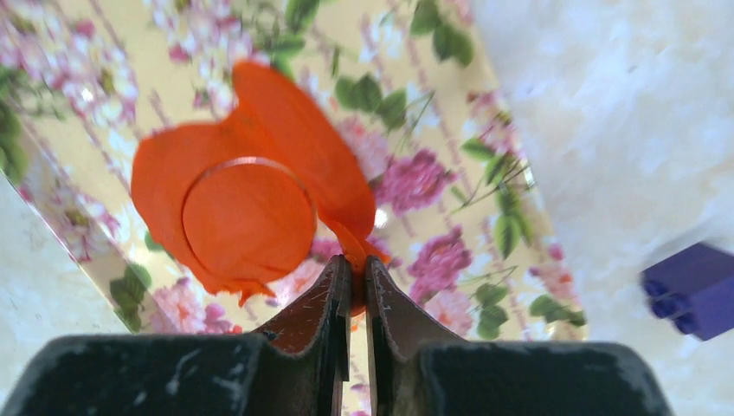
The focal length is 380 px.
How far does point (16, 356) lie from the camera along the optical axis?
0.204 metres

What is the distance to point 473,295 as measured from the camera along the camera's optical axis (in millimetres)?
212

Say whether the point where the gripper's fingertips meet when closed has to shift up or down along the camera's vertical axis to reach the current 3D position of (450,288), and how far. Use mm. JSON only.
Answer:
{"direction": "down", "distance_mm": 23}

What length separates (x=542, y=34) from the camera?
181 mm

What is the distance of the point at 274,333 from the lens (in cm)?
7.4

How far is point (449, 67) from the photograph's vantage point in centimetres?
17.9

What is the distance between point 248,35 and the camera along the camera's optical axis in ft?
0.550

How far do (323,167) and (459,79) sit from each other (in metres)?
0.079

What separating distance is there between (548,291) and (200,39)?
0.224m

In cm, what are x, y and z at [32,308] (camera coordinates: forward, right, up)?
(19.7, -17.9, -5.2)

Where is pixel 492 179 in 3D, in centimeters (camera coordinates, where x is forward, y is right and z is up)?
(19.6, 6.5, 1.6)

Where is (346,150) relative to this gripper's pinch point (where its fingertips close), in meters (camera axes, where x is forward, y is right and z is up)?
(0.034, -0.006, 0.050)

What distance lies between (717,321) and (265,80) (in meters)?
0.261

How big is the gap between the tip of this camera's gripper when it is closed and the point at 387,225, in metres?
0.051

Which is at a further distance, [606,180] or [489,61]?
[606,180]

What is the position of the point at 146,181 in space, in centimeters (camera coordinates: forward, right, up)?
(17.9, -10.6, 1.4)

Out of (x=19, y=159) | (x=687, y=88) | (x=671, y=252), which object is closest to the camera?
(x=19, y=159)

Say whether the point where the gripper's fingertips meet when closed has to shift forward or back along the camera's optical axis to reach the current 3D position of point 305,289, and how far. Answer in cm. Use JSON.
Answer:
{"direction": "forward", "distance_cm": 5.2}

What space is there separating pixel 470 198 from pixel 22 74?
0.713 ft

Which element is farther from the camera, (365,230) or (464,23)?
(365,230)

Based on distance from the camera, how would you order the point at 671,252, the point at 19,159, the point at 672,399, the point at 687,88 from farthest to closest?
the point at 672,399
the point at 671,252
the point at 687,88
the point at 19,159

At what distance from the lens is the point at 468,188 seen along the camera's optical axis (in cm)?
19.5

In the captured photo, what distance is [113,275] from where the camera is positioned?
186mm

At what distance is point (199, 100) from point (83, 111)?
2.11 inches

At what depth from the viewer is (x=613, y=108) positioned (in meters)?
0.194

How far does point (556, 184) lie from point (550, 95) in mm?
47

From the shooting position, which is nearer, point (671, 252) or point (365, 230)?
point (365, 230)
